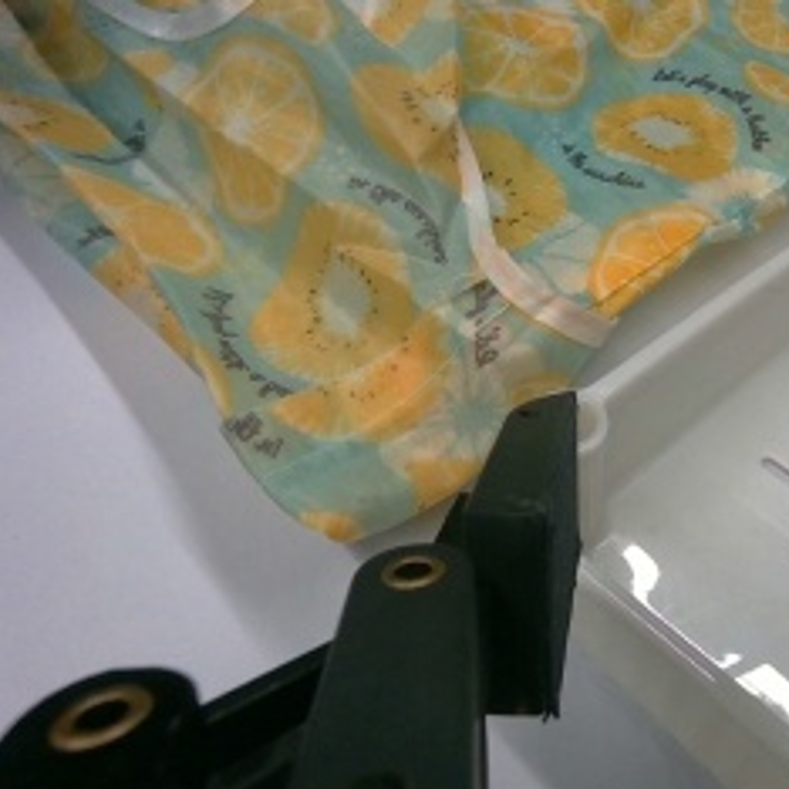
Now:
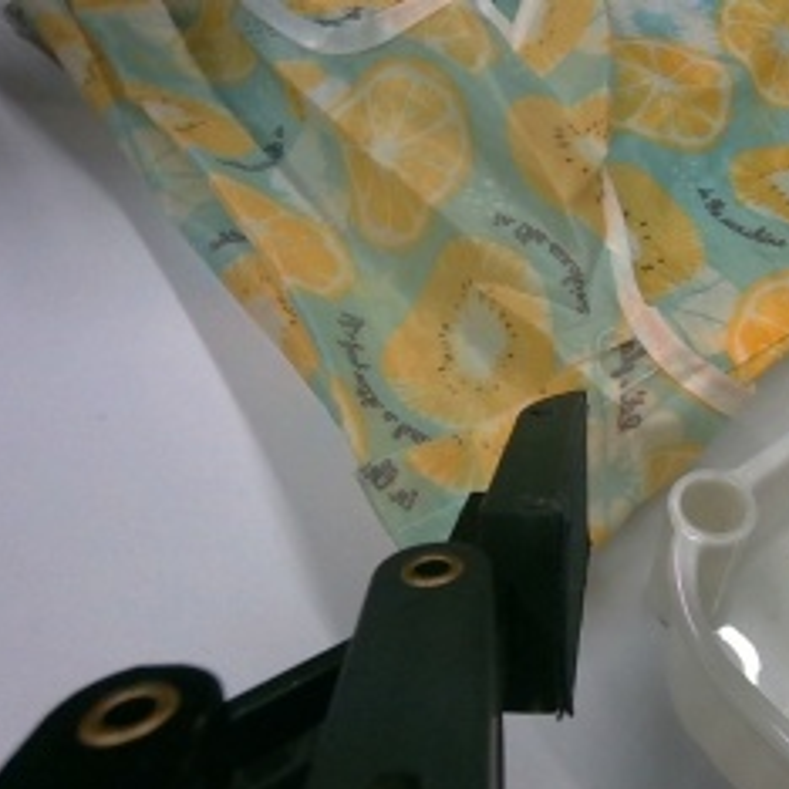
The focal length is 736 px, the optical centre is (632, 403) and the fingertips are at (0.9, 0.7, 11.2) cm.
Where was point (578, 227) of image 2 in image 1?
[430, 183]
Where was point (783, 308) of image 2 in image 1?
[643, 244]
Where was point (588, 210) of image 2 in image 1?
[441, 167]
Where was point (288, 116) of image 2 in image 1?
[145, 108]
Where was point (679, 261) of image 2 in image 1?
[543, 211]
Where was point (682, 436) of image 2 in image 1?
[543, 367]
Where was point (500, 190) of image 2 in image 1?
[353, 156]
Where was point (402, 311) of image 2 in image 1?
[271, 283]
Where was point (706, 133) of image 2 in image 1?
[565, 91]
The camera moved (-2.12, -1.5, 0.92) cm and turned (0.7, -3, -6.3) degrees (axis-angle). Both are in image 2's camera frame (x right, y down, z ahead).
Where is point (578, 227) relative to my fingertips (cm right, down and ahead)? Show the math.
Match in image 1: (430, 183)
Lens distortion: small
With the camera's turn undone = (430, 183) rotated by (-0.7, 3, 6.3) degrees = (496, 177)
Disparity in x = 496 − 578 = -82 px
Pixels from centre = 496 − 632 = -136 px
Depth = (focal length × move right − pixels from centre × move ahead) ÷ disparity = (736 × (-2.12) − (-136) × 0.92) ÷ (-82) = (-1560.32 − (-125.12)) ÷ (-82) = -1435.2 ÷ (-82) = 17.5 cm
Right of the camera = (x − centre x) × depth ÷ focal length = (578 − 632) × 17.5 ÷ 736 = -1.3 cm
Down from the camera = (y − centre y) × depth ÷ focal length = (227 − 403) × 17.5 ÷ 736 = -4.2 cm
Offset = (right, down, depth) − fingertips = (-1.3, -4.2, 17.5) − (0.9, 0.7, 11.2) = (-2.2, -4.9, 6.3) cm
Is that point where the fingertips would close? no
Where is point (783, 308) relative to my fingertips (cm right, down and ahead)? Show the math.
Match in image 1: (643, 244)
Lens distortion: small
With the camera's turn undone = (643, 244) rotated by (-0.7, 3, 6.3) degrees = (698, 257)
Disparity in x = 698 − 783 = -85 px
Pixels from centre = 698 − 632 = 66 px
Depth = (focal length × move right − pixels from centre × move ahead) ÷ disparity = (736 × (-2.12) − 66 × 0.92) ÷ (-85) = (-1560.32 − 60.72) ÷ (-85) = -1621.04 ÷ (-85) = 19.1 cm
Right of the camera = (x − centre x) × depth ÷ focal length = (783 − 632) × 19.1 ÷ 736 = 3.9 cm
Down from the camera = (y − centre y) × depth ÷ focal length = (308 − 403) × 19.1 ÷ 736 = -2.5 cm
Offset = (right, down, depth) − fingertips = (3.9, -2.5, 19.1) − (0.9, 0.7, 11.2) = (3.0, -3.2, 7.9) cm
Is that point where the fingertips would close? no
